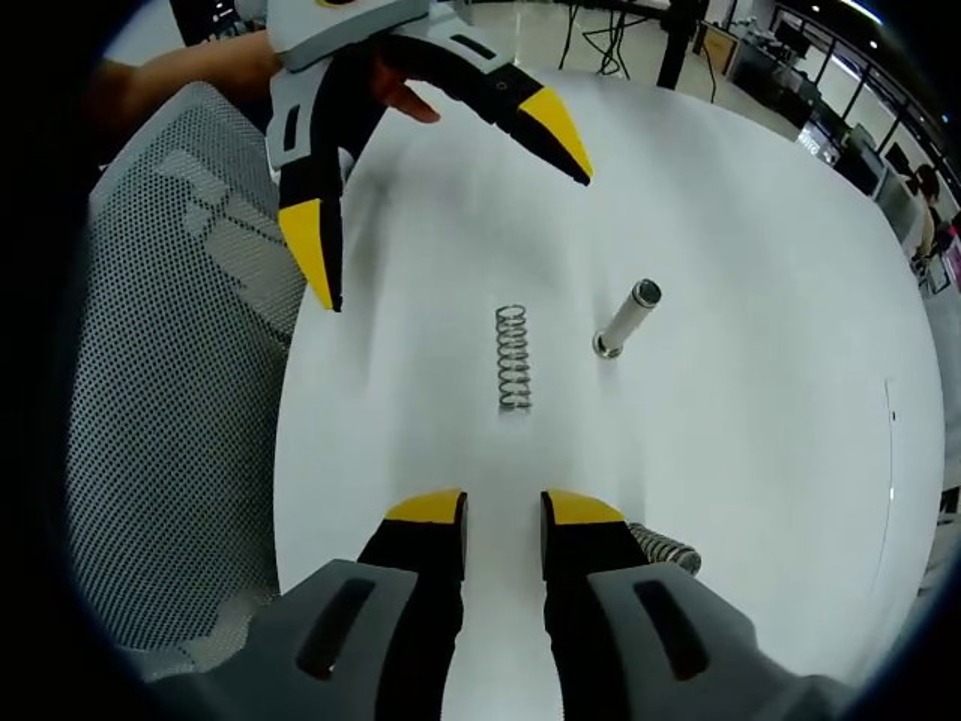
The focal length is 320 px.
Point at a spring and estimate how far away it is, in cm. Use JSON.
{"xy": [512, 316], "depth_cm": 17.2}
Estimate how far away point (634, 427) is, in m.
0.147
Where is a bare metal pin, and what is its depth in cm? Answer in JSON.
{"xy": [641, 301], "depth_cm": 10.6}
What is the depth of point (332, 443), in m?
0.152
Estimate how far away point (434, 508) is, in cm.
9.4
